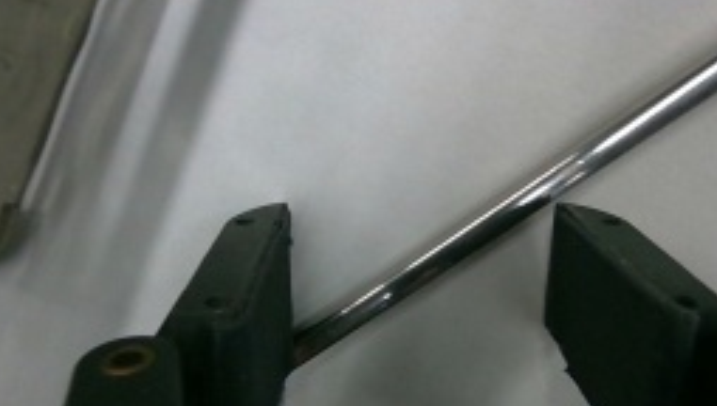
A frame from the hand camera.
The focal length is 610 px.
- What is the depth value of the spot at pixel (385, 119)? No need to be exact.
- I'd estimate 11 cm.
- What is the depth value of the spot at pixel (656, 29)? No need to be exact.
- I'd estimate 11 cm.
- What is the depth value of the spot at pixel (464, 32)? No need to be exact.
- I'd estimate 11 cm.
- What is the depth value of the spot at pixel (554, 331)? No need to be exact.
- I'd estimate 10 cm.
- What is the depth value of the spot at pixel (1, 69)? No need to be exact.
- I'd estimate 9 cm.
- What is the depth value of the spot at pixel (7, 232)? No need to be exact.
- I'd estimate 11 cm.
